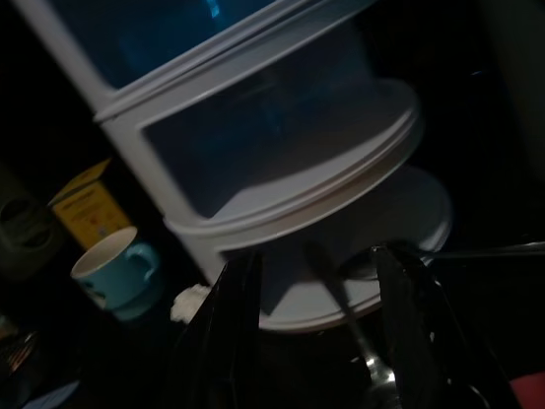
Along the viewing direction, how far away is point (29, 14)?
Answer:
about 25.5 centimetres
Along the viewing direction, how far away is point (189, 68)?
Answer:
about 22.8 centimetres
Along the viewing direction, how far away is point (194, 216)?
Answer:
about 28.6 centimetres
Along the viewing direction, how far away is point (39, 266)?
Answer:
about 48.1 centimetres
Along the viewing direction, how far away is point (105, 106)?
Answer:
about 25.7 centimetres
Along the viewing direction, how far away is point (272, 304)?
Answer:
about 33.0 centimetres
